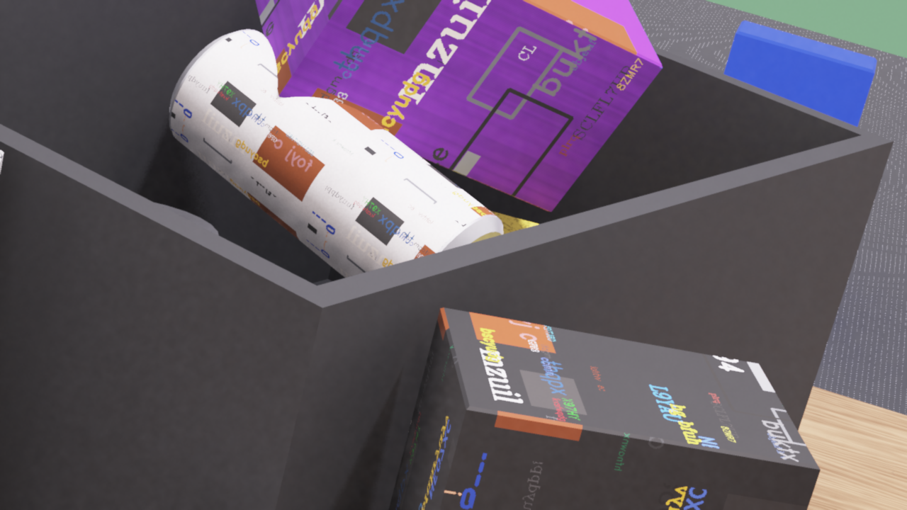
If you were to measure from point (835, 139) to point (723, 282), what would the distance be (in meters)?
0.12

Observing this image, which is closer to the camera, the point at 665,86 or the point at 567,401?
the point at 567,401

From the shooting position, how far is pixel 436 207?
2.406 feet

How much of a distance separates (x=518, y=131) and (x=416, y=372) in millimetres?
229

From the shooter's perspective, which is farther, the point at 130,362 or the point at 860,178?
the point at 860,178

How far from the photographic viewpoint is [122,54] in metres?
0.81

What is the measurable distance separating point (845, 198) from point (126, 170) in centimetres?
29.4

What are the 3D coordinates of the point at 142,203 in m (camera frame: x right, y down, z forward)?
(-0.086, -0.014, 0.563)

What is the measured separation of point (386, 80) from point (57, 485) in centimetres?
23.5

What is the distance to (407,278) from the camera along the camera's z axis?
55.8 cm

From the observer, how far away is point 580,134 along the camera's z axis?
0.80 metres

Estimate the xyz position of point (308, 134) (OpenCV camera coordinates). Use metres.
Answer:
(-0.054, -0.044, 0.750)

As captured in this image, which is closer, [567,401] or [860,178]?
[567,401]

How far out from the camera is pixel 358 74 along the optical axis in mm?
758

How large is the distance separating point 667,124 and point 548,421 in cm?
38.7

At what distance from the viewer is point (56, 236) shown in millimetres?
575

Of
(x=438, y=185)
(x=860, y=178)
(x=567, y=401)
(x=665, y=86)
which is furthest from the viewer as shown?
(x=665, y=86)

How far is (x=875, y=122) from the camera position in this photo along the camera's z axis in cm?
441.5

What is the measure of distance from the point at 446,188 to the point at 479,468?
0.24 metres

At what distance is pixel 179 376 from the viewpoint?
557 millimetres

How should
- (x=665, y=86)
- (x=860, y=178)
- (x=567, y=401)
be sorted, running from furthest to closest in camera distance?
(x=665, y=86) → (x=860, y=178) → (x=567, y=401)

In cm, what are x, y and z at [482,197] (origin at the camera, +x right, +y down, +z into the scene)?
(1.3, -2.6, 94.0)

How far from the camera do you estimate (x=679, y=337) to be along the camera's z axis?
2.388 feet
